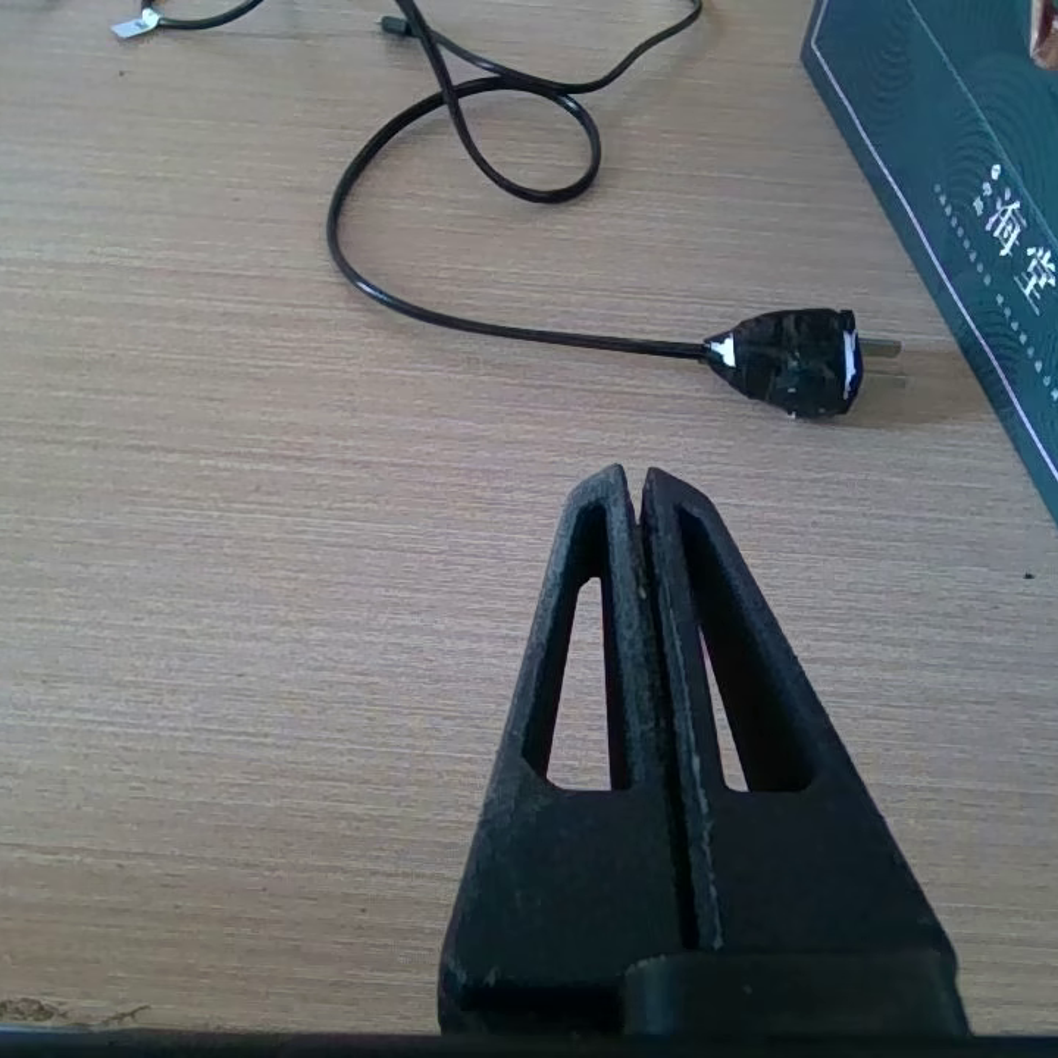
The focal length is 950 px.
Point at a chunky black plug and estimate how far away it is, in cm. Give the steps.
Location: (783, 357)
Opposite edges: (712, 370), (862, 360)
Span in pixels = sqrt((862 - 712)^2 + (370 - 360)^2) = 150 px
True span: about 4.1 cm
Distance = focal length * true span / span in pixels = 950 * 4.1 / 150 = 26.0 cm
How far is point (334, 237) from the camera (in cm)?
30.5
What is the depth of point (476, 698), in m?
0.232
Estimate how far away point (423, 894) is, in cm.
20.7
